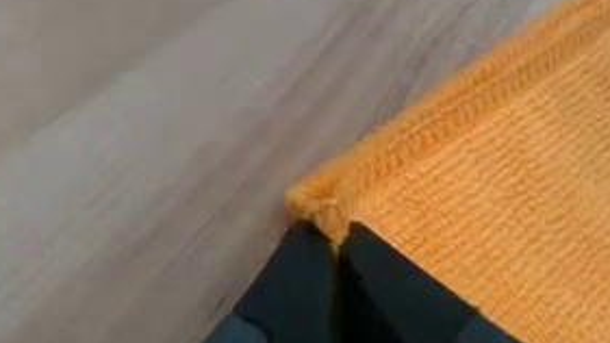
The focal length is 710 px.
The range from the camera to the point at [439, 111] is 15 cm.
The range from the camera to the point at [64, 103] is 11 cm.
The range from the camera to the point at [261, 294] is 8 cm.
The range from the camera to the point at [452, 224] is 14 cm.
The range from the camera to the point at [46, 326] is 10 cm.
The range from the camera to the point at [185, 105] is 12 cm.
